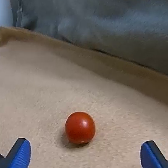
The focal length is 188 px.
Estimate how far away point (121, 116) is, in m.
0.21
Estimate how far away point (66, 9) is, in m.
0.28
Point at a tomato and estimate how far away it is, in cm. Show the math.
Position in the image: (80, 127)
Edges: (80, 111), (80, 146)
Apparent size = 146 - 111 = 35 px
Real size: about 3.6 cm
Depth = focal length * real size / apparent size = 188 * 3.6 / 35 = 19.3 cm
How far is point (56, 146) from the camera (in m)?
0.20
